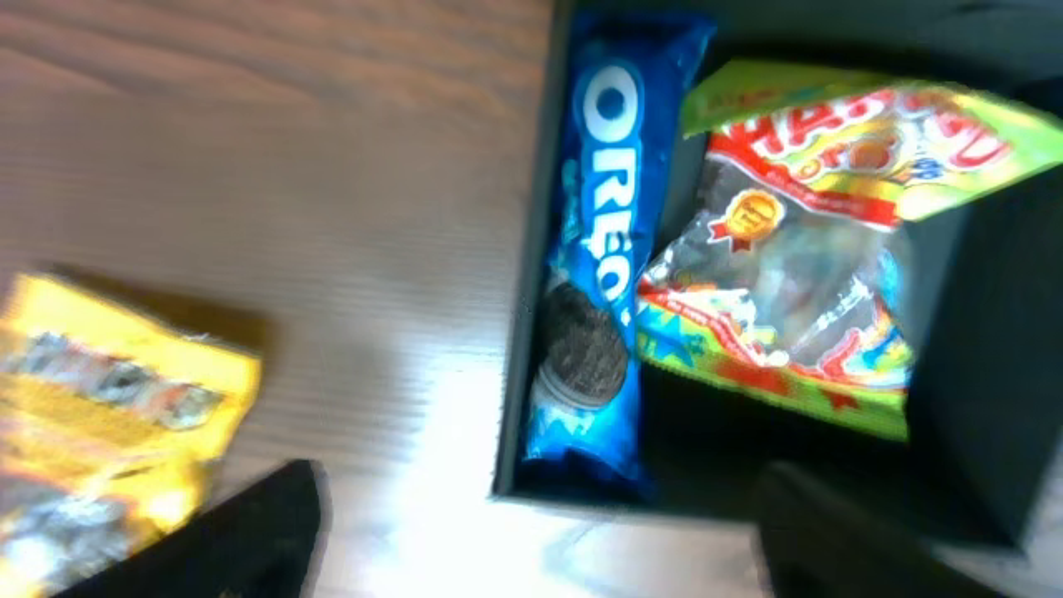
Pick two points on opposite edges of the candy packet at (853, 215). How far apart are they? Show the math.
Actual size ≈ 13.1 cm
Edge pixels: (765, 400), (918, 81)
Apparent size = sqrt((918 - 765)^2 + (400 - 81)^2) = 354 px
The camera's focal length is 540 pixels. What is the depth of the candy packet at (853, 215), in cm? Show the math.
Depth = focal length * actual size / apparent size = 540 * 13.1 / 354 = 20.0 cm
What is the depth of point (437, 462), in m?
0.275
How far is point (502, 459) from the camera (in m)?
0.187
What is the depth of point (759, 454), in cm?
25.1
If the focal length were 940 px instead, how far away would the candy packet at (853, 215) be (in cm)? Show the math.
Depth = focal length * actual size / apparent size = 940 * 13.1 / 354 = 34.8 cm
